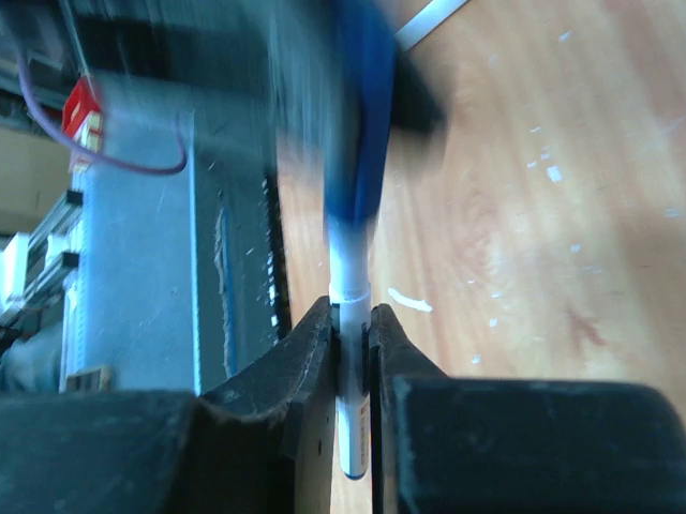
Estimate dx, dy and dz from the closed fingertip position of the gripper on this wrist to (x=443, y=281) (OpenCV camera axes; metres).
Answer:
(0.052, -0.004, 0.105)

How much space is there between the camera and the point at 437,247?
0.260m

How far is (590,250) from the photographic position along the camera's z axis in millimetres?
199

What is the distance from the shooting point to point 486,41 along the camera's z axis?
0.831 feet

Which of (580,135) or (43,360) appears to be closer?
(580,135)

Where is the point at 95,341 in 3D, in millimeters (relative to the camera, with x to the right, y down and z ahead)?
(-342, 117, 661)

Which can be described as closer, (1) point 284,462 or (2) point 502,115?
(1) point 284,462

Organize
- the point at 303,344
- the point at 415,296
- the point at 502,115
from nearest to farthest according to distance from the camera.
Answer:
the point at 303,344
the point at 502,115
the point at 415,296

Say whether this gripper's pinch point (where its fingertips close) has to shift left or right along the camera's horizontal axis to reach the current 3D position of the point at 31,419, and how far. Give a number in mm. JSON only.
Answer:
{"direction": "left", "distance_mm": 27}

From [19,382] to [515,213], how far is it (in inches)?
41.39

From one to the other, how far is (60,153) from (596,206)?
148.88 inches

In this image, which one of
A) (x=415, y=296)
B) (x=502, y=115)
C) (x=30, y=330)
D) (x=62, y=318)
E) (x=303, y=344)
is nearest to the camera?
(x=303, y=344)

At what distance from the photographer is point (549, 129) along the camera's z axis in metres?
0.220

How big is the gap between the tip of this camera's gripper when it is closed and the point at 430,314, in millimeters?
118

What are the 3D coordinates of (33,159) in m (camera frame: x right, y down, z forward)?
(-2.083, -0.664, 3.223)

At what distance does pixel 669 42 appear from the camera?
0.606 ft

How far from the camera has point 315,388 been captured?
0.283 ft

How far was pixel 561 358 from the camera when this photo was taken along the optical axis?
0.663ft

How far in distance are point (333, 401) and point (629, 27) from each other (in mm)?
208

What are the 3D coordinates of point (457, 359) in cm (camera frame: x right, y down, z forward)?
(6.1, 5.4, 24.2)

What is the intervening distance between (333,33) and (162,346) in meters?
0.481

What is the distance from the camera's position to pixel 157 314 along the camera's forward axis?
52.1 centimetres

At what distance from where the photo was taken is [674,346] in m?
0.171

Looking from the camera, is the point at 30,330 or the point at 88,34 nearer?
the point at 88,34

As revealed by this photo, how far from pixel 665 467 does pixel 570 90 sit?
22.6cm

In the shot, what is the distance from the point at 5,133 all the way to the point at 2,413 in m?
3.928

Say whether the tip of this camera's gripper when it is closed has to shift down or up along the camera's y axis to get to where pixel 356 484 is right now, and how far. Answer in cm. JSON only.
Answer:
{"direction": "down", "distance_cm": 12.2}
